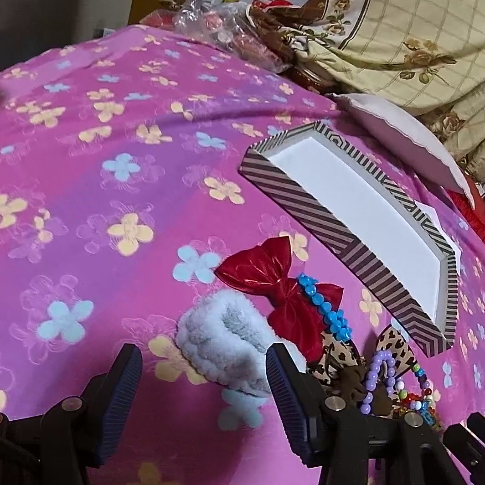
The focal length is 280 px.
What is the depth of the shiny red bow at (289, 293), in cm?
23.0
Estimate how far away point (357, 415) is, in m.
0.07
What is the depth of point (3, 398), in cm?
13.6
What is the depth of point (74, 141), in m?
0.26
